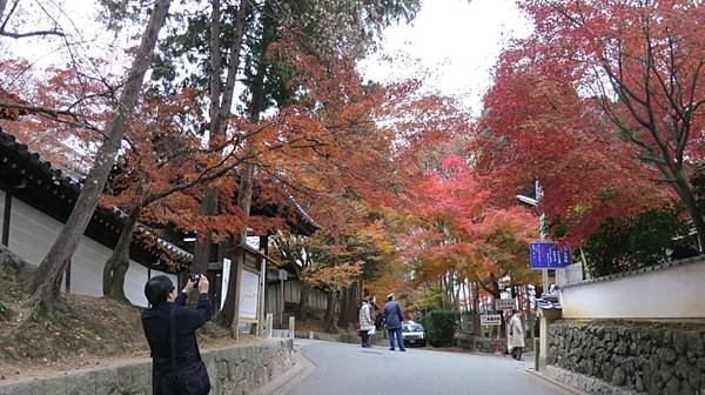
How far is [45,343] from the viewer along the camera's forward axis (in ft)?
21.8

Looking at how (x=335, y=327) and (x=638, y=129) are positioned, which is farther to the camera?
(x=335, y=327)

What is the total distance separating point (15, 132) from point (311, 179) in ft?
21.9

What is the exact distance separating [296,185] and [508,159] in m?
3.98

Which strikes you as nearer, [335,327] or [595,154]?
[595,154]

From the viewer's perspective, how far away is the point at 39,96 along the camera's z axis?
35.1 ft

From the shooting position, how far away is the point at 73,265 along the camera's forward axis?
1333 cm

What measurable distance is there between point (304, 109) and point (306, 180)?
1434 mm

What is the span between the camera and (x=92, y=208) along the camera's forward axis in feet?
25.4

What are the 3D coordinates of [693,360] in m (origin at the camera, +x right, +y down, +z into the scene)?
(4.20, 2.00, 7.54)

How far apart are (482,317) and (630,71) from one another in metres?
22.5

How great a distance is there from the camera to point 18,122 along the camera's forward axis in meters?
12.0

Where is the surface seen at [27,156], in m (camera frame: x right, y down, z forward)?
(-5.17, -0.64, 9.74)

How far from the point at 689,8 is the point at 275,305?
100 feet

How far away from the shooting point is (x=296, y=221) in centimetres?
1559

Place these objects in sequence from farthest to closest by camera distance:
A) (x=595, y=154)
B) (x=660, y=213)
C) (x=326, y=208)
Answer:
(x=326, y=208) > (x=660, y=213) > (x=595, y=154)

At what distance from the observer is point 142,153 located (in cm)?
1005

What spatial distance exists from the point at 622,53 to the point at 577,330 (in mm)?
6384

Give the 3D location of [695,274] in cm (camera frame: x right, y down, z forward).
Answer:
(470, 106, 841)

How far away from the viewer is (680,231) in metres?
11.0

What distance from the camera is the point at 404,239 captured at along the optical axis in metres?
25.3

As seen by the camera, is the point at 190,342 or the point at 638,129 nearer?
the point at 190,342

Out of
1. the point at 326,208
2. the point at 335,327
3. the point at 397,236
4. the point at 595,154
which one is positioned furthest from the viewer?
the point at 335,327
